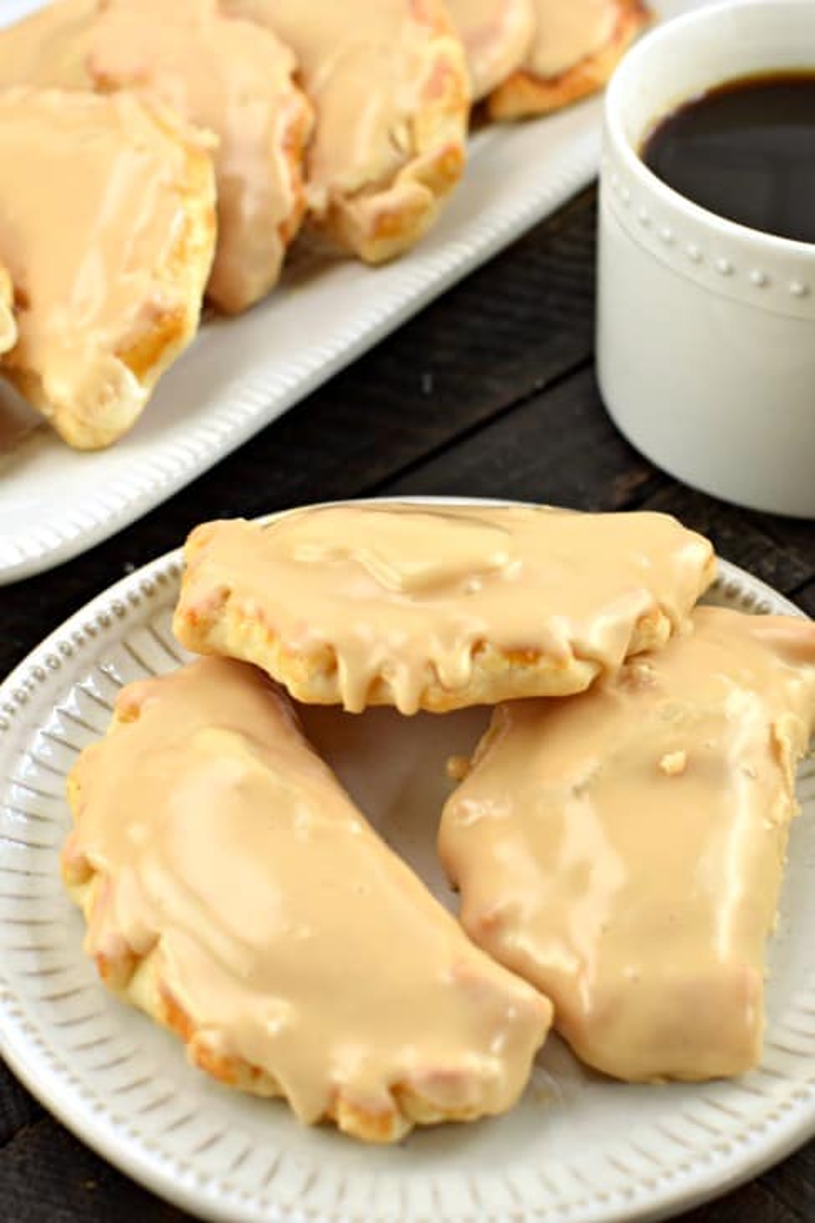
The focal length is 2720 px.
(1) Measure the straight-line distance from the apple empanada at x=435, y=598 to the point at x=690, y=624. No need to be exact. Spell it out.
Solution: six centimetres
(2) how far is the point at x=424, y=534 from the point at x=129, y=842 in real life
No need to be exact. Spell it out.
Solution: ten centimetres
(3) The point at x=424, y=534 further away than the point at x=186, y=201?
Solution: nope
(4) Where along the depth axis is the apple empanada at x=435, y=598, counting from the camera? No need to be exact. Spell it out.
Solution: sixty-one centimetres
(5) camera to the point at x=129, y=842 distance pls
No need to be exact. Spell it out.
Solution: fifty-nine centimetres
